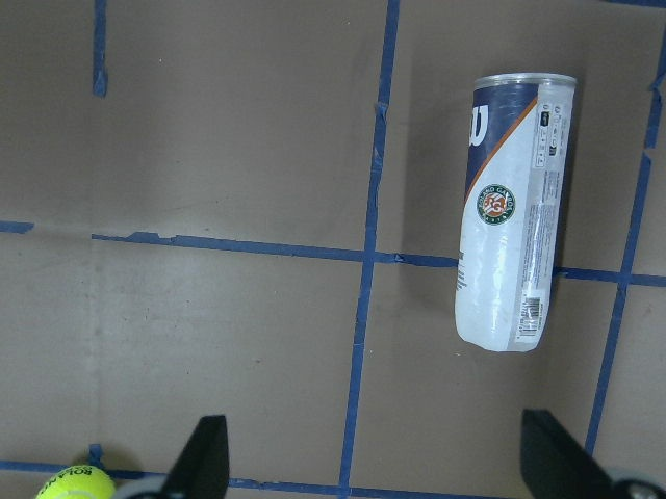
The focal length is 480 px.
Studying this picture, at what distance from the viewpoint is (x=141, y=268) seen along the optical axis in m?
0.44

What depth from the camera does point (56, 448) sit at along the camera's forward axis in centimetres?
46.5

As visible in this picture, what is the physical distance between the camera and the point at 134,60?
1.330ft

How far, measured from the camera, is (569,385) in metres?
0.46

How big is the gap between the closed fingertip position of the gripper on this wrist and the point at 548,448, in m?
0.06

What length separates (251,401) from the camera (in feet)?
1.50

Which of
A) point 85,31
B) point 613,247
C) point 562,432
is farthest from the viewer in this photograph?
point 613,247

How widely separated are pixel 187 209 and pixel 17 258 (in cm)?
16.2

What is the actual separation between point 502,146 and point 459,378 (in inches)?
8.86

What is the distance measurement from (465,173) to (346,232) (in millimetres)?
118

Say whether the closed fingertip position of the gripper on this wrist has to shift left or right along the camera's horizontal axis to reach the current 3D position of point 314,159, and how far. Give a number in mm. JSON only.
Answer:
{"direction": "left", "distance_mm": 32}

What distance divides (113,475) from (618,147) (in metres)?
0.56

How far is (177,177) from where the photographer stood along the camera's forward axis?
0.42 metres

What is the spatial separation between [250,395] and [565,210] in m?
0.34

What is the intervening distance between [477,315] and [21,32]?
0.44m

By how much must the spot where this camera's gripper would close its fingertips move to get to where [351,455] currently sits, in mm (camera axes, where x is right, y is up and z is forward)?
(1, -145, 310)

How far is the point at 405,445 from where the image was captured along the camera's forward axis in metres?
0.47

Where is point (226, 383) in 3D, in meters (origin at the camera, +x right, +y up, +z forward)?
(-0.107, -0.130, 0.455)

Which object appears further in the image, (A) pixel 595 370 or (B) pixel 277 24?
(A) pixel 595 370

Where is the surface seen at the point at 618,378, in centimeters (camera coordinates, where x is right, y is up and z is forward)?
(26.8, -12.8, 46.0)

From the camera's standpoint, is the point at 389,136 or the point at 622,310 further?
the point at 622,310

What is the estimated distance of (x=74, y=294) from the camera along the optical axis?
0.44 metres

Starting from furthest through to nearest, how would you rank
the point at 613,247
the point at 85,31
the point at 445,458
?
the point at 445,458, the point at 613,247, the point at 85,31

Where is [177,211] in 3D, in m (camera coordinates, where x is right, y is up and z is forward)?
(-0.144, 0.031, 0.427)

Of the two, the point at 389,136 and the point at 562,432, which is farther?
the point at 389,136

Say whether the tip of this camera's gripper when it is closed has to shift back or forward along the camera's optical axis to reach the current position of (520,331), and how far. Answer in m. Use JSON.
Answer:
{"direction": "forward", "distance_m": 0.216}

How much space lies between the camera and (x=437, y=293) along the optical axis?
444 millimetres
